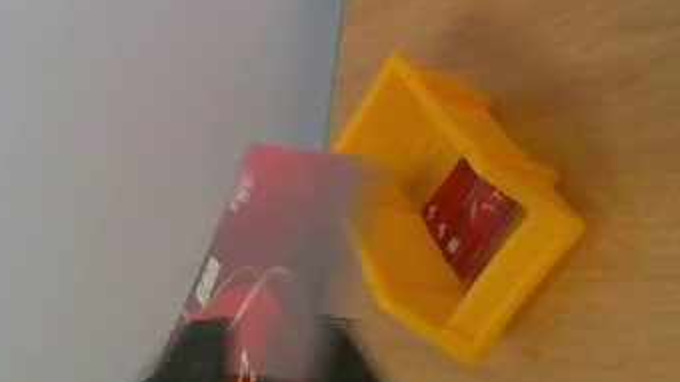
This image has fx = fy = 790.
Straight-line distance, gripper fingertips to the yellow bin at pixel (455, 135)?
407 mm
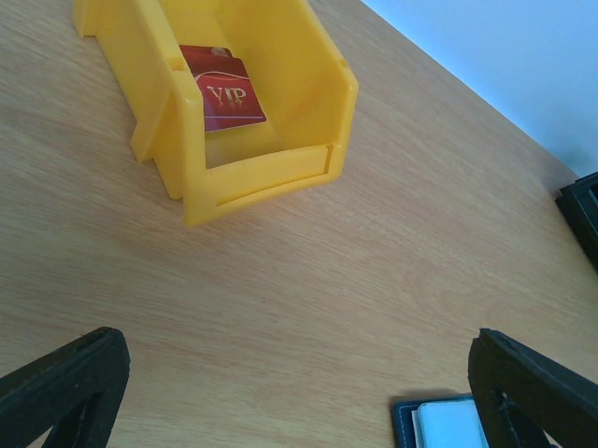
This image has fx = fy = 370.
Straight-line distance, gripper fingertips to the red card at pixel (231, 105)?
204 mm
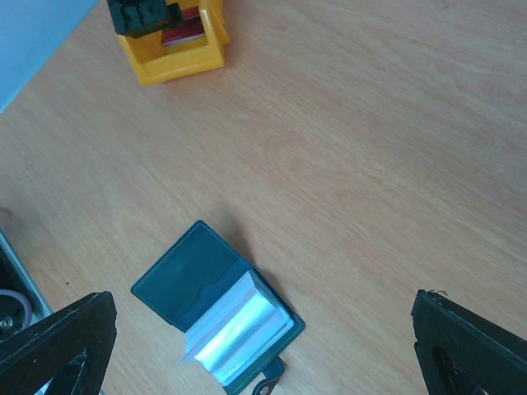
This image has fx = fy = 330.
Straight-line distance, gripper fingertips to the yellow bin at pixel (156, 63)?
400 mm
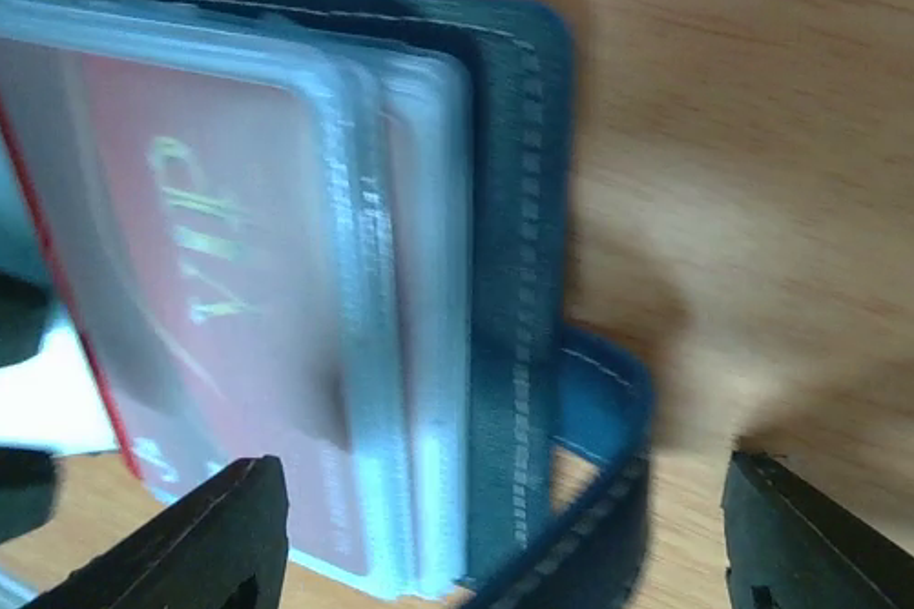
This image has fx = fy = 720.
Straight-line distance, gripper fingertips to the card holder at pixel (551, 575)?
24 mm
